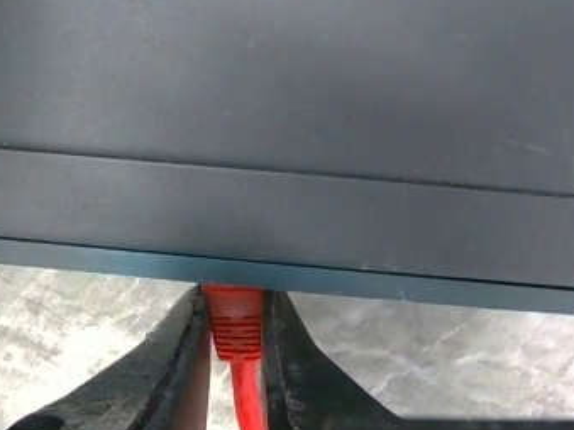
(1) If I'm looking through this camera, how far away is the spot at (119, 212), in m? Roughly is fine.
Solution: Its depth is about 0.10 m.
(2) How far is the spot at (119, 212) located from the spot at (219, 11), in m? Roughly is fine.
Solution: Roughly 0.03 m.
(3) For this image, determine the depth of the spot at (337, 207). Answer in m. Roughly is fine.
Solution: 0.10 m.
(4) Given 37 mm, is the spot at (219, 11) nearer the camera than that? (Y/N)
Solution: N.
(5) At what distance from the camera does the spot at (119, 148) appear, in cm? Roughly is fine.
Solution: It's about 10 cm away.
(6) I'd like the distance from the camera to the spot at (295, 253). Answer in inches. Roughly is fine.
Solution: 4 in, roughly.
